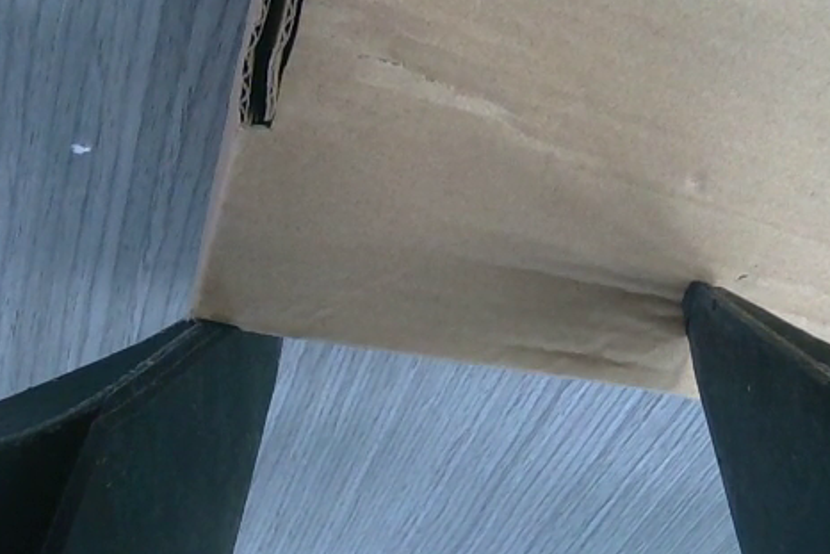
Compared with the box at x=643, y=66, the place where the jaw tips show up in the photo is lower.
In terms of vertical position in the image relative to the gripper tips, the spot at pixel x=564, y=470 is further down.
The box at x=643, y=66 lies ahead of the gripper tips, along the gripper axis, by 0.011 m.
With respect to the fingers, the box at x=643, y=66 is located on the right.
